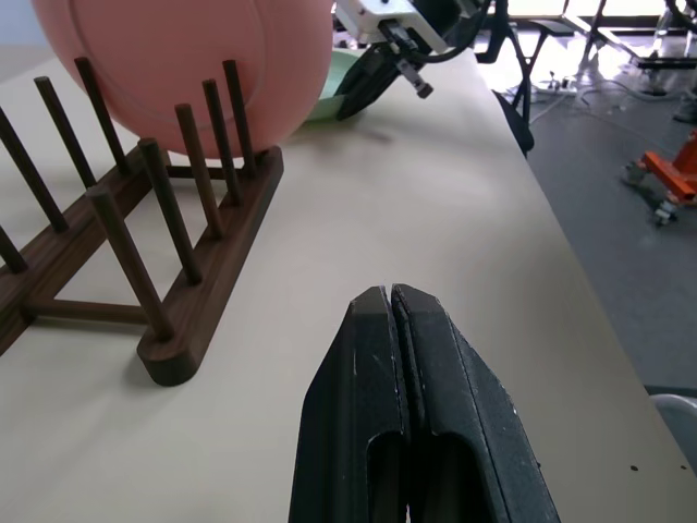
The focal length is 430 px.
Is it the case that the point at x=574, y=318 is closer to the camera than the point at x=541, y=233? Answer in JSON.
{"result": true}
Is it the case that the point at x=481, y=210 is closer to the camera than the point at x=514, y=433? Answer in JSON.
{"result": false}
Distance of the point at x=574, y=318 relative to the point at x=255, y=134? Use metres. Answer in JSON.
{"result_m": 0.244}
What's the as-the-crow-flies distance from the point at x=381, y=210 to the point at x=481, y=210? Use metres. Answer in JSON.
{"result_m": 0.072}
